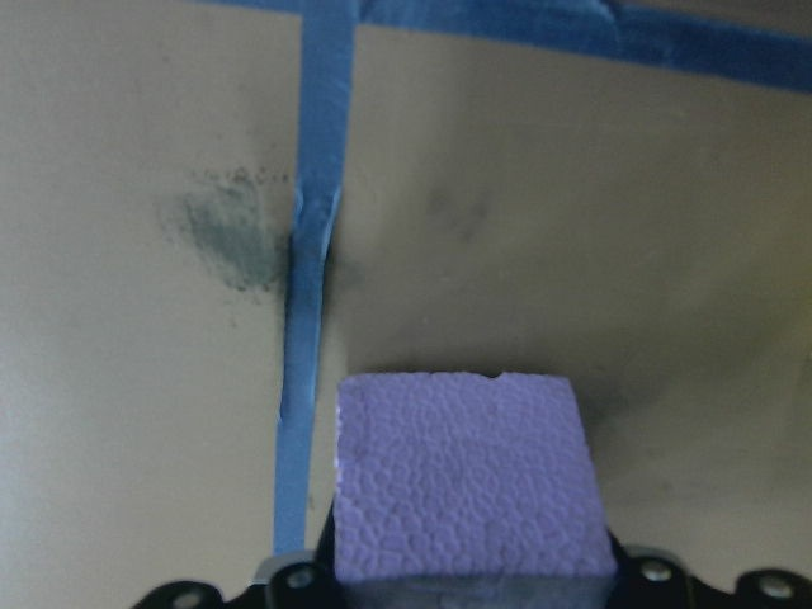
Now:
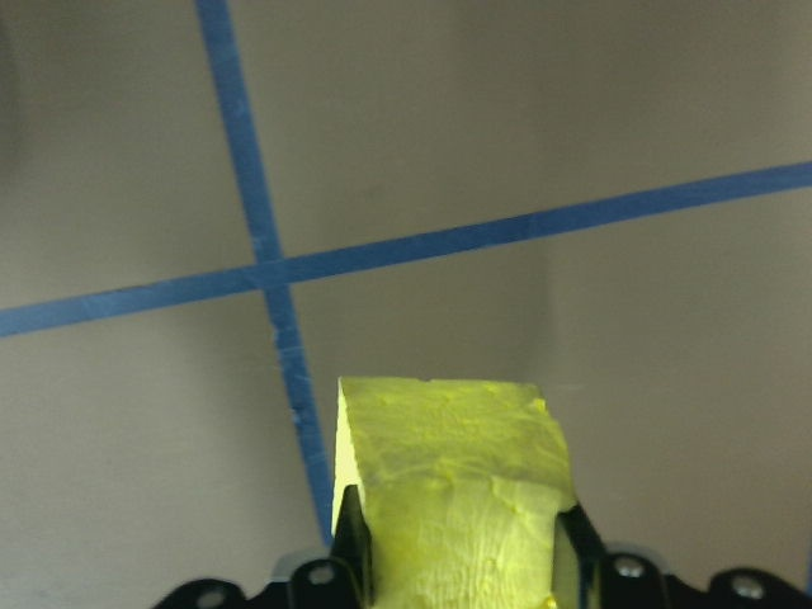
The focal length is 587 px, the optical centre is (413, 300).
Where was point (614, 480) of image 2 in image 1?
out of view
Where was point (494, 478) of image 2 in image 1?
moved
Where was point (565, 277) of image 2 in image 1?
out of view
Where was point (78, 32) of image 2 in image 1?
out of view
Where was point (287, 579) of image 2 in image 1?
on the gripper
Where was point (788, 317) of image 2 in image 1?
out of view
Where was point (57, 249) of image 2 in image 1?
out of view
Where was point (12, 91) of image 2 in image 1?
out of view
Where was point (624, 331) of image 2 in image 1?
out of view
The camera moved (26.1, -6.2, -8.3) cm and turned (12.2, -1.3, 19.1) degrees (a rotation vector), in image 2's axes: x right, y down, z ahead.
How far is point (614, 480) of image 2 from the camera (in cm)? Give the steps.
In image 1: out of view, so can't triangulate
Depth ≈ 27.2 cm
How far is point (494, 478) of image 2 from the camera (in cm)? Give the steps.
In image 1: it moved, so can't triangulate
Depth ≈ 13.5 cm
